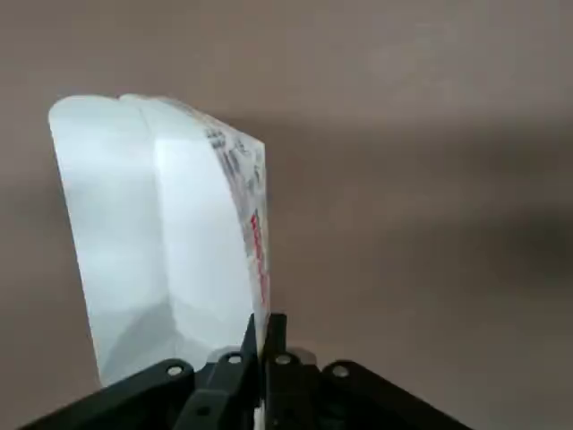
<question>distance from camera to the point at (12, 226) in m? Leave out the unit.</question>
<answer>0.206</answer>
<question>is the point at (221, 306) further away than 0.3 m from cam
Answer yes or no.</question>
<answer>no</answer>
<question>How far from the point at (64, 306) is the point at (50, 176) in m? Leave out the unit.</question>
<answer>0.083</answer>
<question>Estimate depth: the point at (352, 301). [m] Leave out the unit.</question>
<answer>0.235</answer>
